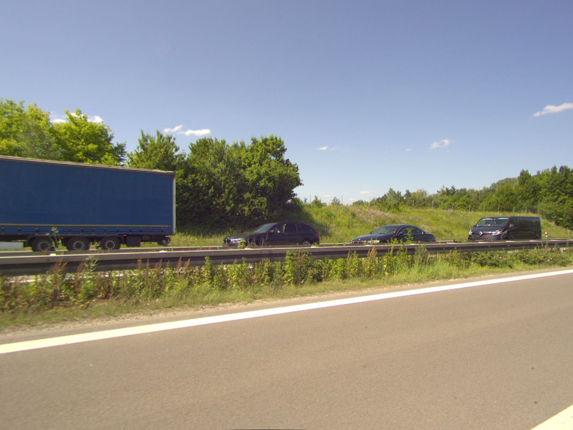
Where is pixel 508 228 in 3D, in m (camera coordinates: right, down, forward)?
(12.79, 0.77, 21.07)

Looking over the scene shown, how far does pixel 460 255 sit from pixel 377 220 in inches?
1240

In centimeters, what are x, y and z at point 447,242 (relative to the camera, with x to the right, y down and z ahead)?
(515, 84, 1163)

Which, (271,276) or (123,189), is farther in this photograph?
(123,189)

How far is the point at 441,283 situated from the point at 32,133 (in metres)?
30.1

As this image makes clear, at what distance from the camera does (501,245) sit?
44.4ft

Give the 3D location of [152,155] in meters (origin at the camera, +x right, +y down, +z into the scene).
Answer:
(-10.73, -4.56, 27.77)

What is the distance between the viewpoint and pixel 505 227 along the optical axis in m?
21.0

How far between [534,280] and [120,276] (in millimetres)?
9702

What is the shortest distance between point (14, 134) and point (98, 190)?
1825cm

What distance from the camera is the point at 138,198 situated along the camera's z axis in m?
16.8

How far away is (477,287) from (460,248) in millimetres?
4557

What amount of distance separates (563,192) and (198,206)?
266 feet

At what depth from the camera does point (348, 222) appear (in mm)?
40313

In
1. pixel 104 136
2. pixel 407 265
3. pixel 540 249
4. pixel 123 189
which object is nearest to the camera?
pixel 407 265

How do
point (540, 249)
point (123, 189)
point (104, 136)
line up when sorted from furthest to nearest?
point (104, 136), point (123, 189), point (540, 249)

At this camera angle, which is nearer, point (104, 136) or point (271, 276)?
point (271, 276)

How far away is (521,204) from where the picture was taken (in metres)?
76.6

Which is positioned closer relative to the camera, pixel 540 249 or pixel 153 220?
pixel 540 249

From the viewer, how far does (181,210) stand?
18.0m

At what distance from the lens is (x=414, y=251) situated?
10283 millimetres

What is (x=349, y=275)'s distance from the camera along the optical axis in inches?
337

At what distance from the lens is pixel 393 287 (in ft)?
25.0
